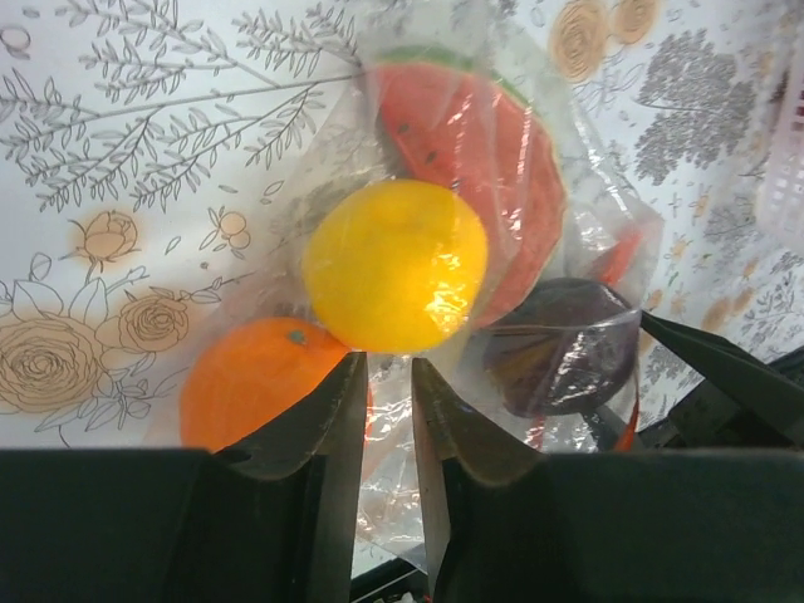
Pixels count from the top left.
- What is the fingertip distance to the watermelon slice near (467, 137)?
- Approximately 11 centimetres.
- how far ahead along the gripper direction is the yellow fruit near (395, 263)
- Approximately 4 centimetres.
